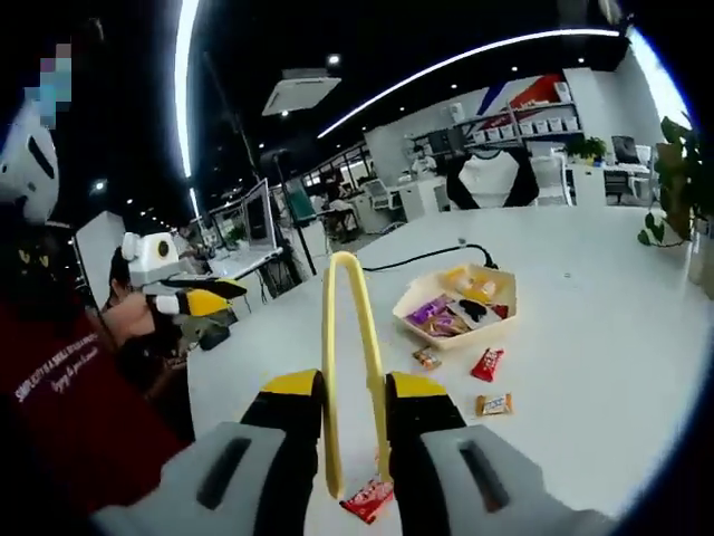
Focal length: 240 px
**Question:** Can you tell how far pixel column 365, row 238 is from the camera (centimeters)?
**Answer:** ~428.5 centimeters

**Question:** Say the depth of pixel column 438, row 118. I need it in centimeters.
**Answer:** ~427.4 centimeters

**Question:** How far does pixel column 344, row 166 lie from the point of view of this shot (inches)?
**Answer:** ~211.1 inches

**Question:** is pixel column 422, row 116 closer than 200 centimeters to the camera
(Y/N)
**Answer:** N

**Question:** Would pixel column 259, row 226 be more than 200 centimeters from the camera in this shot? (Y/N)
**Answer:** N

